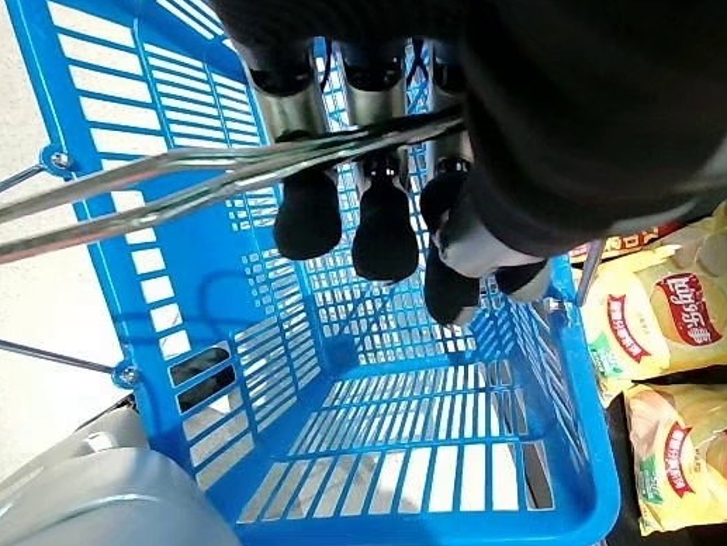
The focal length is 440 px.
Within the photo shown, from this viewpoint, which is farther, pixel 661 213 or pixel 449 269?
pixel 449 269

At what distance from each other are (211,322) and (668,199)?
28.8 centimetres

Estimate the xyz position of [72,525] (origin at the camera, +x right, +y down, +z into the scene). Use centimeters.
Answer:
(-11.0, 9.6, 16.8)

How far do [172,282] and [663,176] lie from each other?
0.281 m

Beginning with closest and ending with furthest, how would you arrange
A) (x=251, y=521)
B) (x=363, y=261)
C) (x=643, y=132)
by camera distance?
(x=643, y=132), (x=363, y=261), (x=251, y=521)

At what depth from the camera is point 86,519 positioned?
0.170 m

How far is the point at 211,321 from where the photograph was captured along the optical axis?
1.001 feet

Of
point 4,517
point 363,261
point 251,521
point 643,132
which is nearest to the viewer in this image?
point 643,132

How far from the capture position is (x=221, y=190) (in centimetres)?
11.4

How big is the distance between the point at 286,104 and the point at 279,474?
278 millimetres

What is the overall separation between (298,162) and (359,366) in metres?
0.414

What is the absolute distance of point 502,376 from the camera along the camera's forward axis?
36.5 cm

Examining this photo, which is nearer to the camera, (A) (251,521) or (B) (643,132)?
(B) (643,132)

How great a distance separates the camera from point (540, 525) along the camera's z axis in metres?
0.204

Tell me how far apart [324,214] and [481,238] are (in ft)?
0.159

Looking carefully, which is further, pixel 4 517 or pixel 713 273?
pixel 713 273

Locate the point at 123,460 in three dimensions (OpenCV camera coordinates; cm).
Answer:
(-11.0, 8.6, 20.4)

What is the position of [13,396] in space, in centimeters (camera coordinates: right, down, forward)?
(-65.2, 23.1, 84.1)

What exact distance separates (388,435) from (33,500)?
0.684 feet

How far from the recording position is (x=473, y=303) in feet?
0.453

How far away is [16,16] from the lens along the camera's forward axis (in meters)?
0.222

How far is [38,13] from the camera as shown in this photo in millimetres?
229

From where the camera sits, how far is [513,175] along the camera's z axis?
0.070 m
